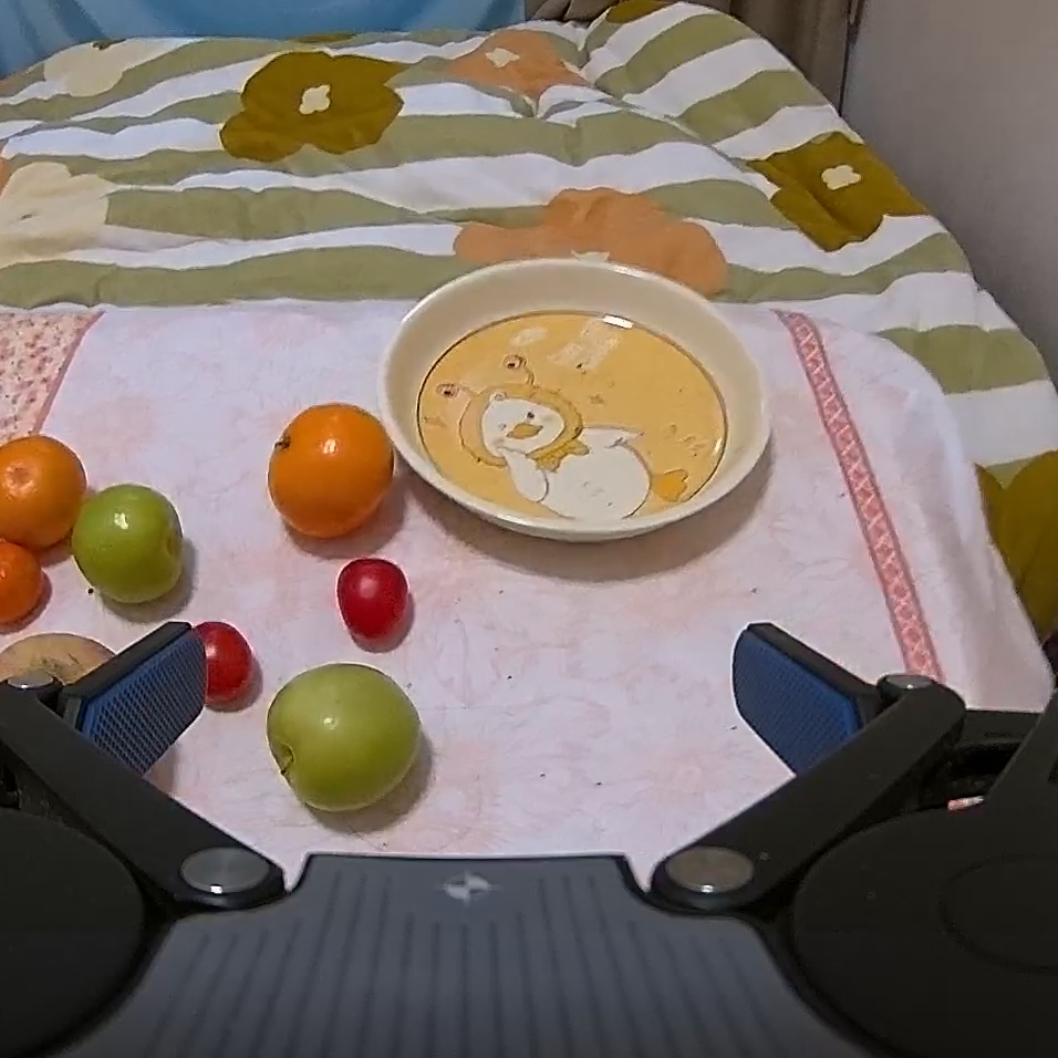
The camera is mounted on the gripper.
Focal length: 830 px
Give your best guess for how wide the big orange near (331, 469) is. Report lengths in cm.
6.0 centimetres
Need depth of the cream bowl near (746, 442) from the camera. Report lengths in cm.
38.9 centimetres
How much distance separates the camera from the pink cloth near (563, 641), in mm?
344 millimetres
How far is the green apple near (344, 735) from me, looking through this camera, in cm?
27.1 centimetres
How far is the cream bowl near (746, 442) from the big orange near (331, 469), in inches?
7.8 inches
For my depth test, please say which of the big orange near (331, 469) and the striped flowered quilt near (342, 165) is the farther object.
the striped flowered quilt
